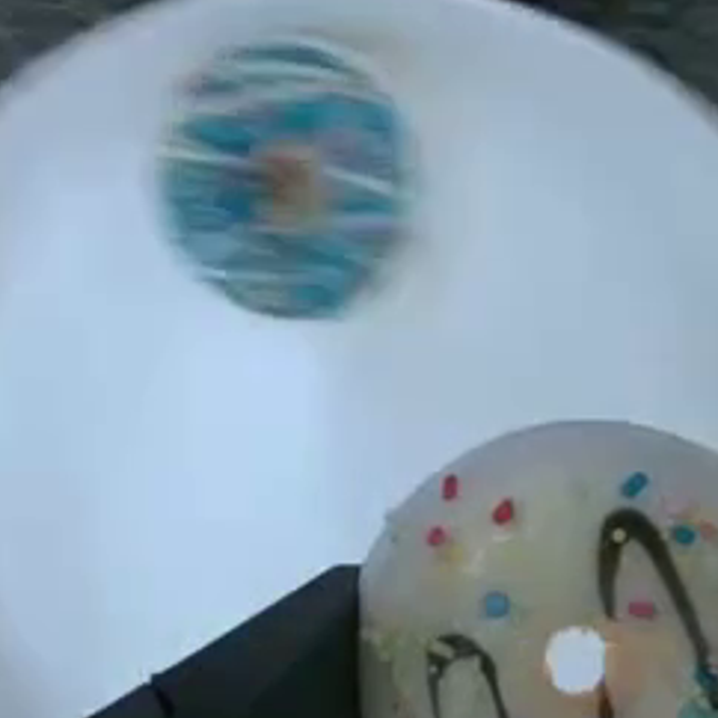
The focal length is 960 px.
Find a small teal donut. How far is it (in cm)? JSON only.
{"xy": [286, 149], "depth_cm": 15.9}
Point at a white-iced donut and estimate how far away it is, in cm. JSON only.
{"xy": [588, 526], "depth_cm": 9.2}
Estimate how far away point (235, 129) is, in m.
0.159
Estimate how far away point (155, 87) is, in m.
0.160
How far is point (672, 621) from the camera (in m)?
0.093
